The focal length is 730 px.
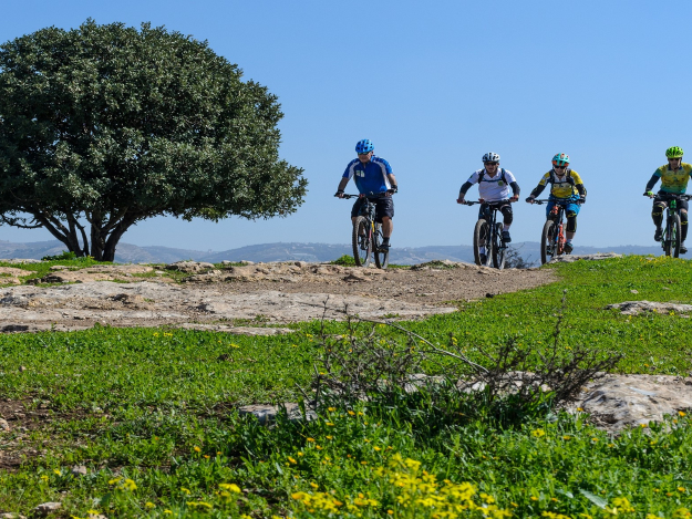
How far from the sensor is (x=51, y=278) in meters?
18.7

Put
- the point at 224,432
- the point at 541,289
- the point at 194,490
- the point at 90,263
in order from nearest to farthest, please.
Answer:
1. the point at 194,490
2. the point at 224,432
3. the point at 541,289
4. the point at 90,263

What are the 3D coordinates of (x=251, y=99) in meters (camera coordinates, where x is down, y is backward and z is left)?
(-7.81, -35.54, 4.58)

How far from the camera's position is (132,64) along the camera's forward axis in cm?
3033

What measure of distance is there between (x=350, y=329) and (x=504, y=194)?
17263 mm

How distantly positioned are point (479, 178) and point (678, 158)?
6.73 m

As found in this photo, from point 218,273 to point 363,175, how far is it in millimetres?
4997

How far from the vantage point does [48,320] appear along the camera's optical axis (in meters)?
12.4

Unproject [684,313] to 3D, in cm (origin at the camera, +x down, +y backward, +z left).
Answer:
(98, -1366, -611)

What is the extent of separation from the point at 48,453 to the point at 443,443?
3.00m

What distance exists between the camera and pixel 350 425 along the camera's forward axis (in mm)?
5449

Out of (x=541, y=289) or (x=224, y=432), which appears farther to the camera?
(x=541, y=289)

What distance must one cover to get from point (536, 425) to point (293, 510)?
94.2 inches

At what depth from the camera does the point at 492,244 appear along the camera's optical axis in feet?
76.7

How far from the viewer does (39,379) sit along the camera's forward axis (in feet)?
24.6

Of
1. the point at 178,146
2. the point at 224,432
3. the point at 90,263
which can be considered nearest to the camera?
the point at 224,432

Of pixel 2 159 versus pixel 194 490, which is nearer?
pixel 194 490

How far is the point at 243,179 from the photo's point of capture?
31.7 metres

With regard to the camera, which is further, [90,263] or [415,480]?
[90,263]

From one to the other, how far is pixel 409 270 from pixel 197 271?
6249 millimetres

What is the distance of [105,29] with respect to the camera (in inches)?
1245

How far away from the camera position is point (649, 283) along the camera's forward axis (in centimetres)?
1893

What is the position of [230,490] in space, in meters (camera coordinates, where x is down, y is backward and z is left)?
(1.32, -4.16, 0.66)
